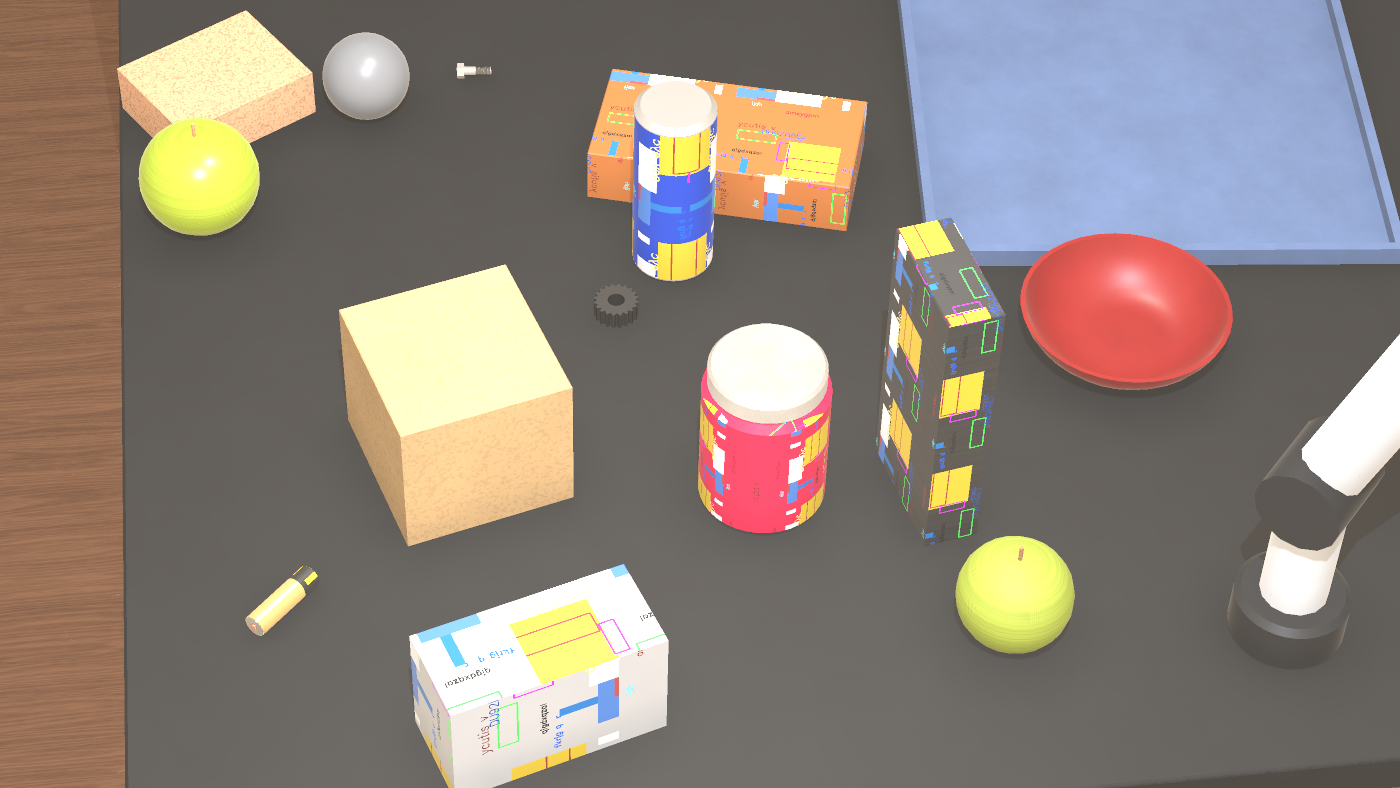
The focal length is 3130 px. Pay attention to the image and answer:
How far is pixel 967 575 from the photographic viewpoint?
5.961 ft

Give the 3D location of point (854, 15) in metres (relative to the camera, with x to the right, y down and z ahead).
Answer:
(0.111, -0.272, 2.244)

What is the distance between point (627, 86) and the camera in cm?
212.4

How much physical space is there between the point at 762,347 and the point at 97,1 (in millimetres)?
1927

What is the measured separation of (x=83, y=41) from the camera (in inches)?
139.26

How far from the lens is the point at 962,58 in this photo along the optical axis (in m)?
2.209

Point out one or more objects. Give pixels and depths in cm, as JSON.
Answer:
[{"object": "bolt", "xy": [471, 70], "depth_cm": 218.2}]

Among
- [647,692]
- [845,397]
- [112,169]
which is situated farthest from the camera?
[112,169]

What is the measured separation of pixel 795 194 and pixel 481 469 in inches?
13.13

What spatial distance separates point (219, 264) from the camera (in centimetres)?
205.2

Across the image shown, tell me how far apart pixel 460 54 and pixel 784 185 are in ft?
0.926

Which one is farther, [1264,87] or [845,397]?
[1264,87]

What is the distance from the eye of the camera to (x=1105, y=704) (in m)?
1.817

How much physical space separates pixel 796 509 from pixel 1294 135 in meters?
0.511

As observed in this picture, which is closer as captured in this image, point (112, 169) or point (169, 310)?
point (169, 310)

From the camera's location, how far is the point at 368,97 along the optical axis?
83.33 inches

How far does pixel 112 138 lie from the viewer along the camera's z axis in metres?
3.425

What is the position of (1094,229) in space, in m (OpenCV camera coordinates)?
(0.264, -0.110, 2.090)
